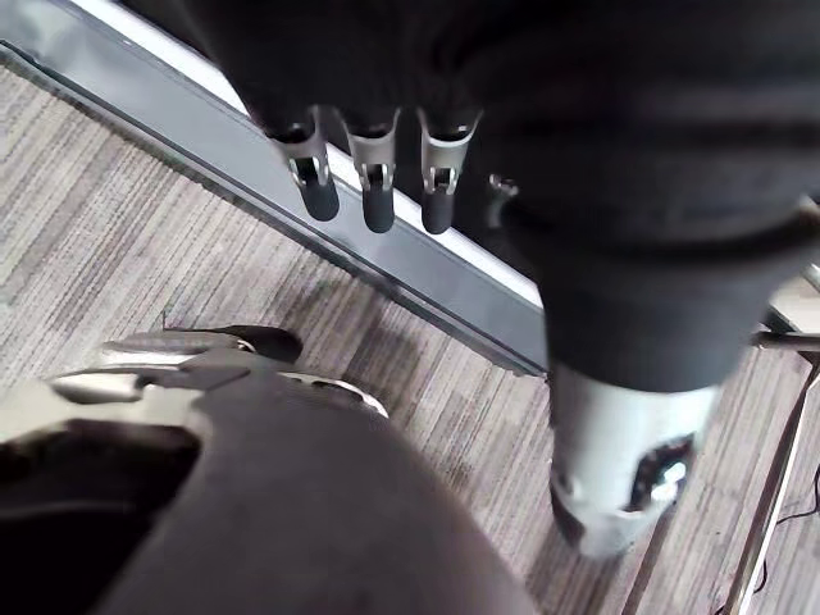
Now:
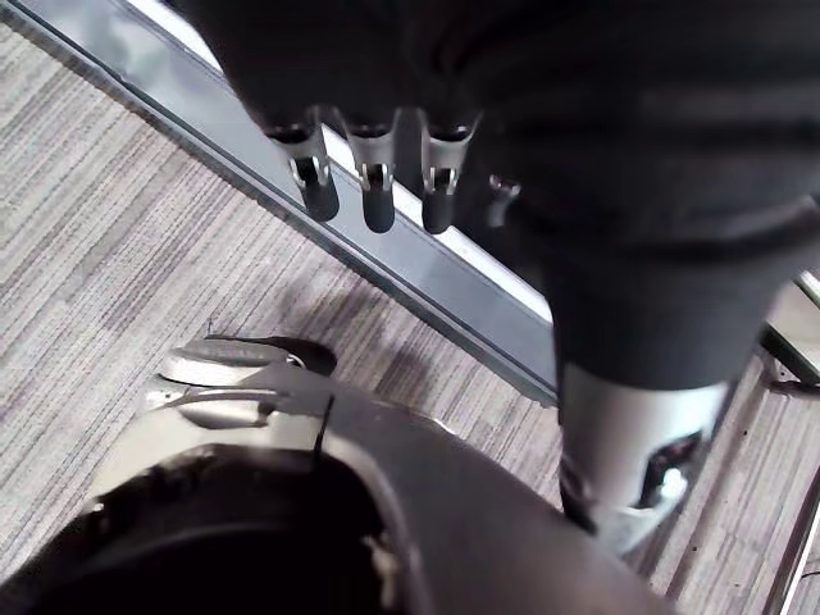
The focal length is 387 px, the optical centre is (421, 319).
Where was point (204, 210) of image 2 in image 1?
[146, 198]
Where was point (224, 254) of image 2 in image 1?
[173, 243]
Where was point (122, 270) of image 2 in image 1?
[65, 268]
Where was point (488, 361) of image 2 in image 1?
[459, 334]
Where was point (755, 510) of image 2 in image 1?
[731, 460]
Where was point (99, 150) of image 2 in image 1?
[27, 142]
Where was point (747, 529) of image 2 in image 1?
[725, 479]
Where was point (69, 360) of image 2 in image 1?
[19, 365]
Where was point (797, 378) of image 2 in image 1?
[768, 329]
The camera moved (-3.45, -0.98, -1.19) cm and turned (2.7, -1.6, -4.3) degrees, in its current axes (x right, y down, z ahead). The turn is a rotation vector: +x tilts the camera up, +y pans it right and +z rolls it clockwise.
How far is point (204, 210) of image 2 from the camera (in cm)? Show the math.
Same point in image 1: (146, 198)
Lens distortion: small
With the camera's turn undone = (146, 198) rotated by (-2.7, 1.6, 4.3) degrees = (175, 201)
Shift in x = 175 - 204 = -29 px
Pixels from centre = 175 - 421 = -246 px
Depth = (focal length * move right - pixels from centre * move ahead) / shift = (387 * (-3.45) - (-246) * (-1.19)) / (-29) = (-1335.15 - 292.74) / (-29) = -1627.89 / (-29) = 56.1 cm
